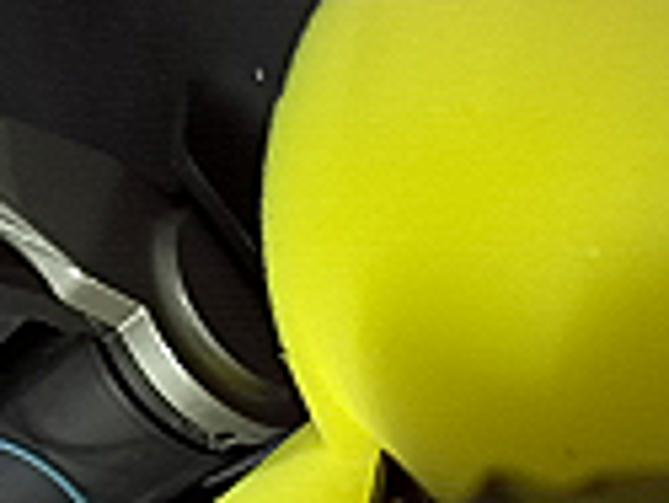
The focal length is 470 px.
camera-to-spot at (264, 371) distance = 197 mm.
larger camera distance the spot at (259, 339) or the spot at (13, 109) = The spot at (13, 109).
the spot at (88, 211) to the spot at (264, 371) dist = 95 mm.
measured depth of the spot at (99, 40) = 299 mm.
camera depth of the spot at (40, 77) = 326 mm.
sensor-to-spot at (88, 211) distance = 186 mm.
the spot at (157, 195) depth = 223 mm.
